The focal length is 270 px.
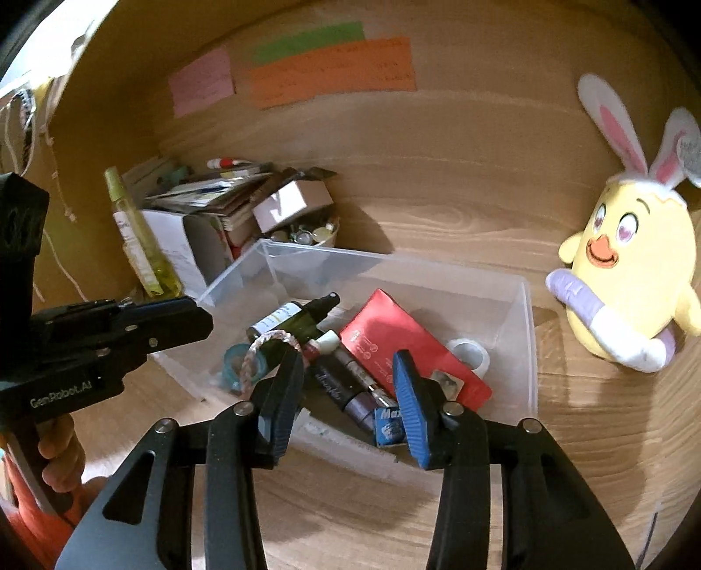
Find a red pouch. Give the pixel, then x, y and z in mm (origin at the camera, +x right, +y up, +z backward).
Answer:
(394, 342), at (38, -39, -202)

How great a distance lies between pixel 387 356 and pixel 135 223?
1.115 feet

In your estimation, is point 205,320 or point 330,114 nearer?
point 205,320

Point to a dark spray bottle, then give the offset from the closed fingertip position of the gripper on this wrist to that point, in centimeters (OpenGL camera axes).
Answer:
(294, 318), offset (-4.4, 1.4, -9.4)

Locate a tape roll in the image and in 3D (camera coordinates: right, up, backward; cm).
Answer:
(471, 355), at (10.0, -5.1, -19.4)

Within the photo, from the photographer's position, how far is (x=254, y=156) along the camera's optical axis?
0.34 m

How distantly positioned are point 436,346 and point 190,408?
0.23m

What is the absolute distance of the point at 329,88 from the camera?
0.24 m

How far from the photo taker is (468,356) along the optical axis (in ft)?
0.64

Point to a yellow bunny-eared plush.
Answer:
[631, 272]

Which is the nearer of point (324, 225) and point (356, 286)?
point (356, 286)

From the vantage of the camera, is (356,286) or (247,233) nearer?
(356,286)

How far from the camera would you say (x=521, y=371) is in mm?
136

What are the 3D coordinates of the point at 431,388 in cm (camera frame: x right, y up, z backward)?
(3.1, -3.5, -9.0)

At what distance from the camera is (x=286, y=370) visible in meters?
0.10

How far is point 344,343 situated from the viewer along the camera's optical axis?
22.1 cm

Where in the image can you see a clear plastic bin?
[526, 351]

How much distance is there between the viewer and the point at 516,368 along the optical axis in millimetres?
149

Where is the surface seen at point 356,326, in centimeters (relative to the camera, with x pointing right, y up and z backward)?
(0.9, -2.9, -22.1)

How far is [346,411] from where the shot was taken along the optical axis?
0.18 meters

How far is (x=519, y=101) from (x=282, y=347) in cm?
32.9

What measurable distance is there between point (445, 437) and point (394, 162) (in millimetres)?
287
